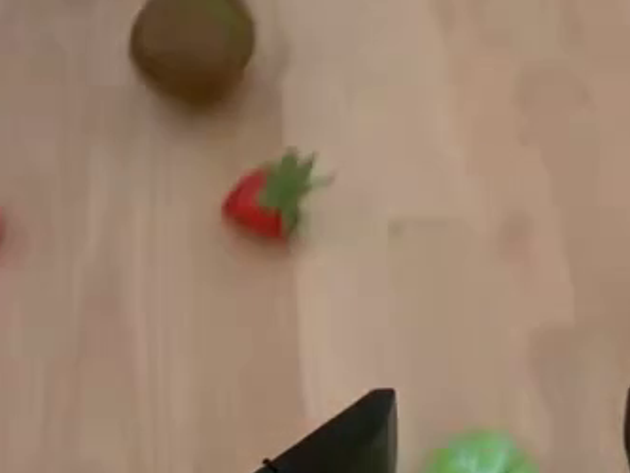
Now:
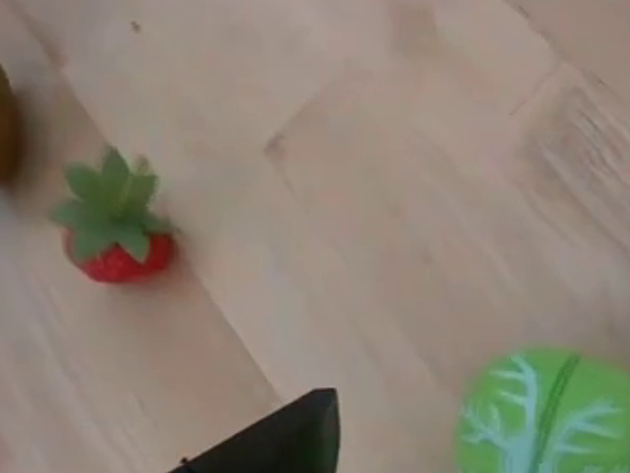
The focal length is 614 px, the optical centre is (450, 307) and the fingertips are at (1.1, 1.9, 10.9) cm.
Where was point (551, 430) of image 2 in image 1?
out of view
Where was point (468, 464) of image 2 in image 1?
out of view
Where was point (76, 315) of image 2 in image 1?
[178, 221]
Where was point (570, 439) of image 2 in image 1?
out of view
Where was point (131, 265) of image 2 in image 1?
[273, 226]
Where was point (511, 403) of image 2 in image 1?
[490, 454]
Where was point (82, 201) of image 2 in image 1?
[277, 173]
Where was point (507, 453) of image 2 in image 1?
out of view
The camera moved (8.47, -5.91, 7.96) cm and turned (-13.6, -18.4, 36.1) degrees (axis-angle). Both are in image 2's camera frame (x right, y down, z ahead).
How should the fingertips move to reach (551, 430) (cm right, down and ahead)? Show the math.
Same point in image 1: out of view, so can't triangulate
Depth ≈ 13.7 cm
Right of the camera = (x - centre x) * depth / focal length = (551 - 450) * 13.7 / 614 = 2.3 cm
Down from the camera = (y - centre y) * depth / focal length = (430 - 307) * 13.7 / 614 = 2.7 cm
Offset = (right, down, depth) - fingertips = (2.3, 2.7, 13.7) - (1.1, 1.9, 10.9) = (1.2, 0.8, 2.8) cm
Between the fingers? no
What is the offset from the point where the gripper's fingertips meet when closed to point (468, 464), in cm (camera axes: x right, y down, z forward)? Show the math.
Same point in image 1: out of view, so can't triangulate
Depth ≈ 14.8 cm
Right of the camera = (x - centre x) * depth / focal length = (468 - 450) * 14.8 / 614 = 0.4 cm
Down from the camera = (y - centre y) * depth / focal length = (464 - 307) * 14.8 / 614 = 3.8 cm
Offset = (right, down, depth) - fingertips = (0.4, 3.8, 14.8) - (1.1, 1.9, 10.9) = (-0.7, 1.9, 3.9) cm
Between the fingers? no
